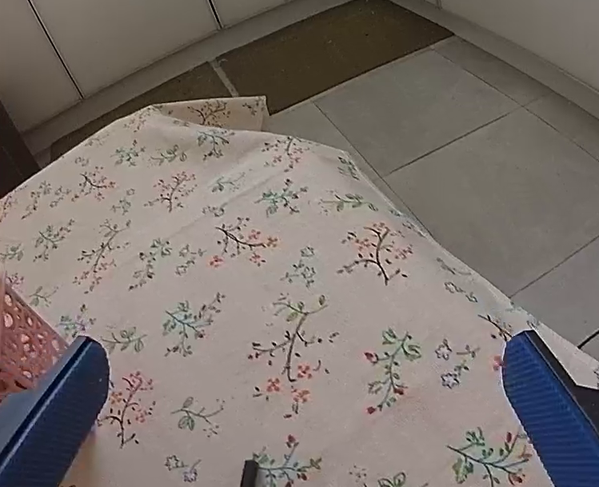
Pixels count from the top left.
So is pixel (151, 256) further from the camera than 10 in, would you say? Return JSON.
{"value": true}
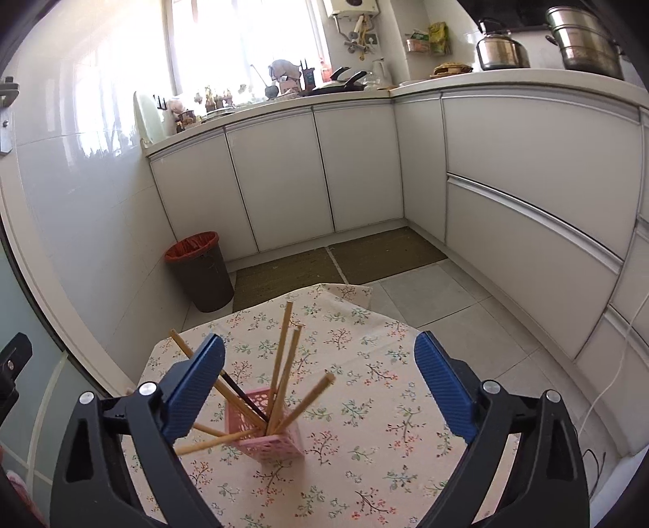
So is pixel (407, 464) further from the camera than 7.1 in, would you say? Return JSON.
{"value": true}
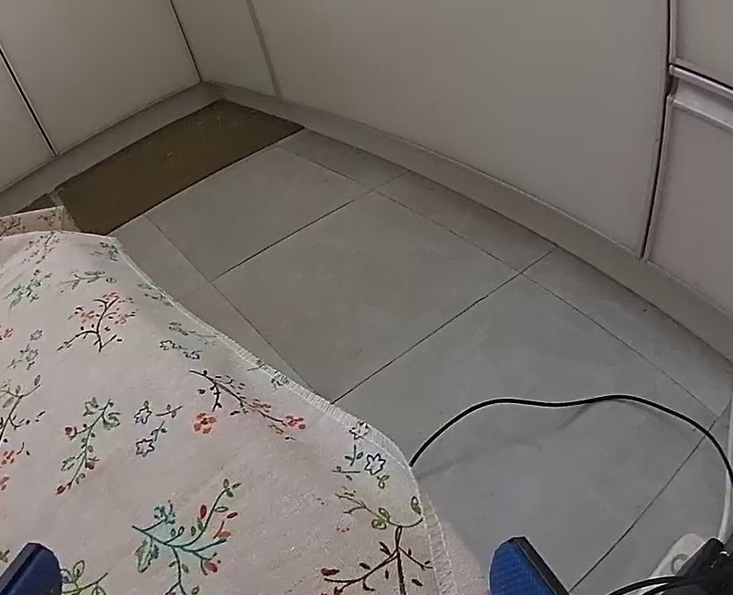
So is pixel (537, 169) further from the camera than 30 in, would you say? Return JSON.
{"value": false}
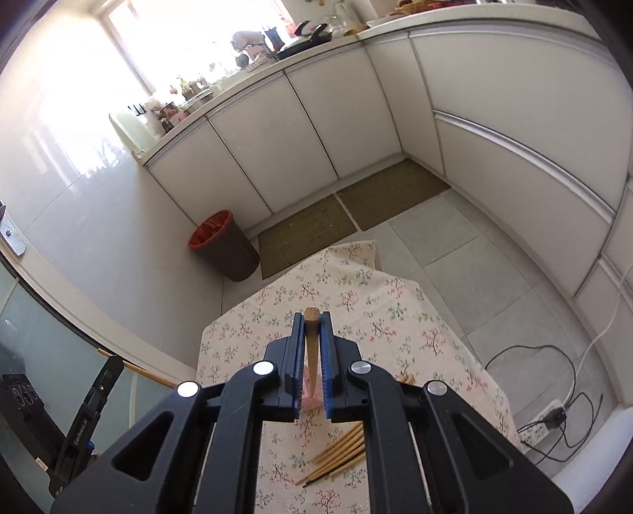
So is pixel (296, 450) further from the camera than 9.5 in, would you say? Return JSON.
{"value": true}
